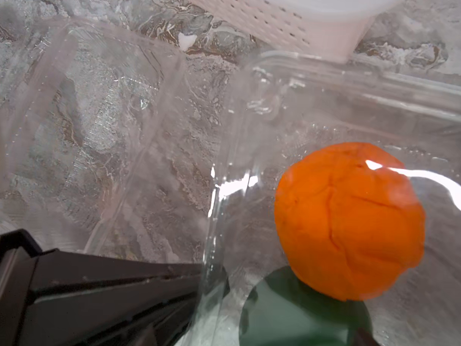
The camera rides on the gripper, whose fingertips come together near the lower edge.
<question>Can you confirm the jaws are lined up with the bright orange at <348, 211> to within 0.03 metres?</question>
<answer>nope</answer>
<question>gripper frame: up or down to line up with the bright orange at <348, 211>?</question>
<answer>up</answer>
